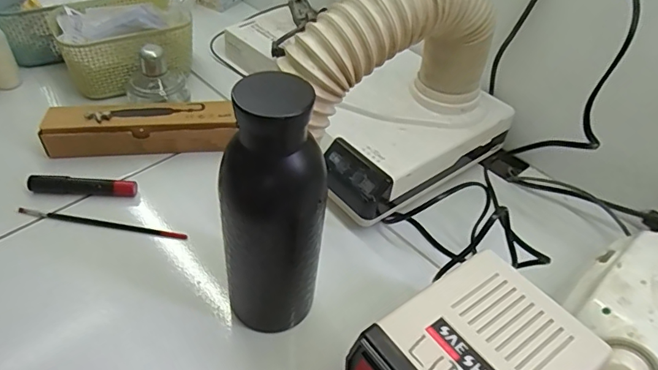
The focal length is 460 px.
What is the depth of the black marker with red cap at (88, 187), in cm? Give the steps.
Edges: (26, 184), (137, 188)
Actual size parallel to the image plane ≈ 11.5 cm
Size in the image = √((137 − 26)² + (188 − 184)²) = 111 px
Depth = focal length × actual size / size in the image = 460 × 11.5 / 111 = 47.7 cm
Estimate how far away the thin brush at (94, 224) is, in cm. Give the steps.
Edges: (17, 211), (188, 237)
Actual size parallel to the image plane ≈ 16.9 cm
Size in the image = √((188 − 17)² + (237 − 211)²) = 173 px
Depth = focal length × actual size / size in the image = 460 × 16.9 / 173 = 44.9 cm
